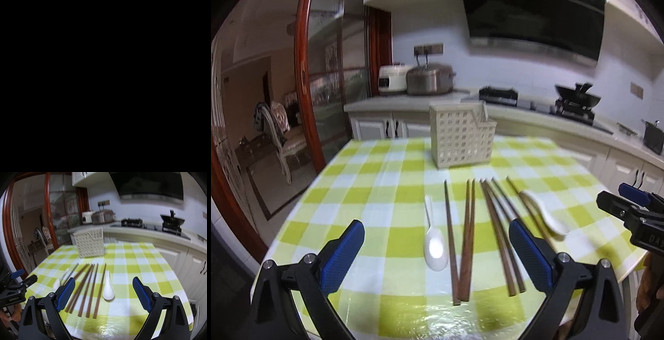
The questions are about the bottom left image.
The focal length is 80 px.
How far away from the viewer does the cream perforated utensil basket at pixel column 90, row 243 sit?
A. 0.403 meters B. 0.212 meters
A

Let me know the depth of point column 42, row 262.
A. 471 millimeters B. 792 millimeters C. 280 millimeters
A

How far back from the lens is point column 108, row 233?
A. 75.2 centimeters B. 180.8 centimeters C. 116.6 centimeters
A

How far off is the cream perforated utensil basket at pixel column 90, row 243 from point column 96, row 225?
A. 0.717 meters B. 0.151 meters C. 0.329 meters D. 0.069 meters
A

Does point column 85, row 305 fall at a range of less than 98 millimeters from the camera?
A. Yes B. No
B

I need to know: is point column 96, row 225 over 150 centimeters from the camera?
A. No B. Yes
A

